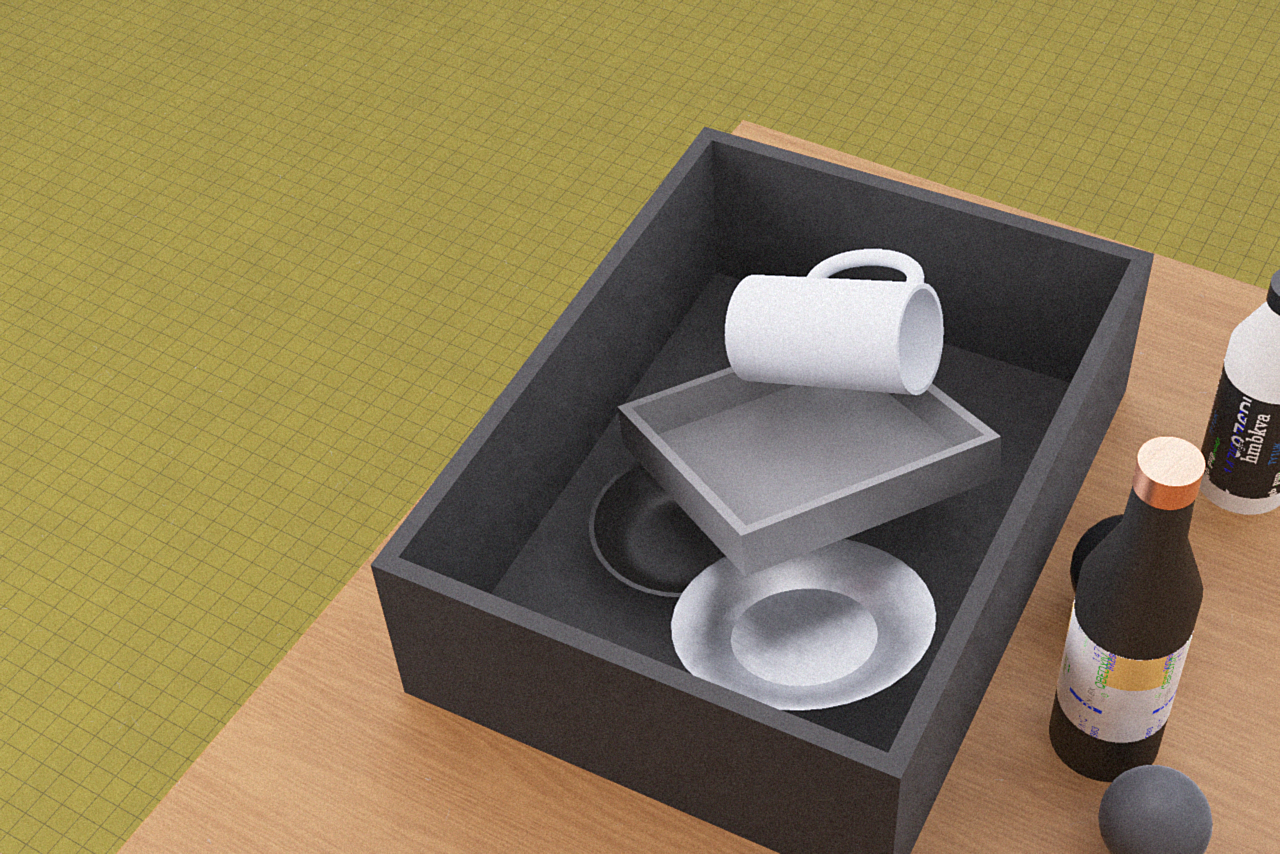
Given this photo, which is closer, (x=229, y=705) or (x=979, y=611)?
(x=979, y=611)

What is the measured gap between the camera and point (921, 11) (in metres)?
2.477

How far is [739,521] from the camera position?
1.012 metres

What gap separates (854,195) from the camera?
1.159 meters

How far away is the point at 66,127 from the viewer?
2.409 metres

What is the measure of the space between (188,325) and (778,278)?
3.936ft

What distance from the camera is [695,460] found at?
3.656 ft

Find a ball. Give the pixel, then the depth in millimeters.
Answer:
(1155, 813), 914 millimeters

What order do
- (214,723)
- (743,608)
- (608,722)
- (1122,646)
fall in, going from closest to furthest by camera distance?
(1122,646) < (608,722) < (743,608) < (214,723)

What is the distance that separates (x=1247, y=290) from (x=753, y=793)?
540mm

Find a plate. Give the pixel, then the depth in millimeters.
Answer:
[806, 626], 1031 millimeters

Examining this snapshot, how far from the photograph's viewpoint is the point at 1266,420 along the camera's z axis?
104.5cm

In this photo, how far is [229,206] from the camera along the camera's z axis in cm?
228.2

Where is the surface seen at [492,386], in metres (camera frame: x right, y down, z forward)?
(-0.166, -0.045, 2.048)

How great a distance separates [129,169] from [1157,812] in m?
1.776

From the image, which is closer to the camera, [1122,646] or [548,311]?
[1122,646]

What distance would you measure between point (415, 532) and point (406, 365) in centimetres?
111.7

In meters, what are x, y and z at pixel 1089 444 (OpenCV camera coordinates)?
(0.271, 0.011, 1.099)

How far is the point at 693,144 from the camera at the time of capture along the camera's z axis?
1.183 meters
